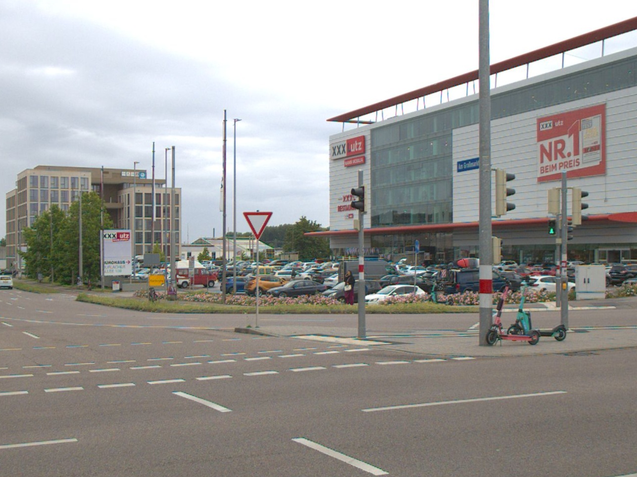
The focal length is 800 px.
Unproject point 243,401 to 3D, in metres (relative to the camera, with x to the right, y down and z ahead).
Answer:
(-0.87, 1.81, 9.25)

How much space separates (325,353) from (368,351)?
0.77 metres

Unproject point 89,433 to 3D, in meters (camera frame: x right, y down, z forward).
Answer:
(-2.25, 1.83, 7.71)

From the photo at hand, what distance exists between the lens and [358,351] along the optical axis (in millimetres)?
14429

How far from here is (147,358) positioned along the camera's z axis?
48.7 feet

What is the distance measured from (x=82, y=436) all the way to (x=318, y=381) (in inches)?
154

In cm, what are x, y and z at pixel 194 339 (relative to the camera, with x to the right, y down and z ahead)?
(-305, 237, 1952)

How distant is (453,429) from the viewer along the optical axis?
746 cm

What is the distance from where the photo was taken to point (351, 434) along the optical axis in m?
7.39

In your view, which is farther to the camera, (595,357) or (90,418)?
(595,357)

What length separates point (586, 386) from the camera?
9.93 metres

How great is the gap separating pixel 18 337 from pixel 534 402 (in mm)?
16667

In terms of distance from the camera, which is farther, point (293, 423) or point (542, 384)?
point (542, 384)

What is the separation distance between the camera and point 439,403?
8.88 meters

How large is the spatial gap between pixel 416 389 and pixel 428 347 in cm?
490

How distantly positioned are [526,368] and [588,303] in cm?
2087

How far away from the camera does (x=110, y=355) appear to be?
15.5 m

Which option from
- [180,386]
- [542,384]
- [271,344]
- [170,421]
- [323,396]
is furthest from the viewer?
[271,344]

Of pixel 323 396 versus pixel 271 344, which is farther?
pixel 271 344

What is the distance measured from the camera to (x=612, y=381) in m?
10.3

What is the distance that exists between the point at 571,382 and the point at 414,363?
9.53ft

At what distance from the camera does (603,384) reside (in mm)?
10087

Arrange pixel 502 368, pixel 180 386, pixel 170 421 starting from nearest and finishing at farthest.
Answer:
pixel 170 421, pixel 180 386, pixel 502 368
